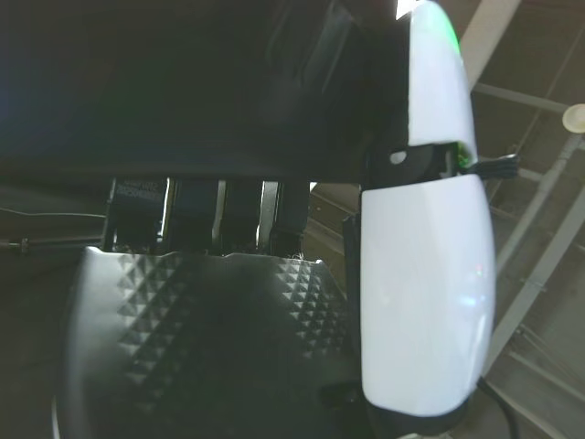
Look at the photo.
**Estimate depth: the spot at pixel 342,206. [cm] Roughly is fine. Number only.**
216

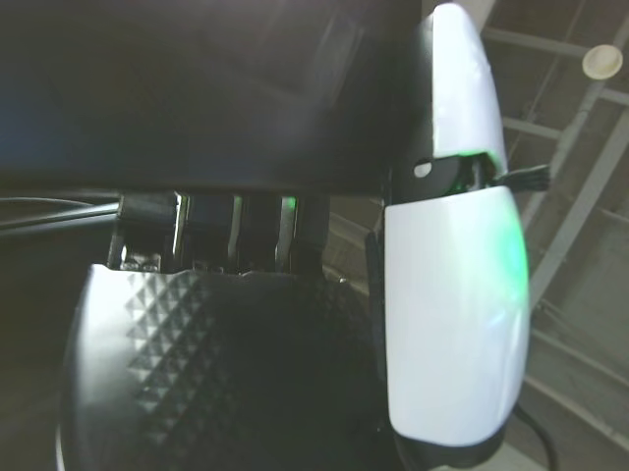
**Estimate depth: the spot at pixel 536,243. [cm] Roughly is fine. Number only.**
191

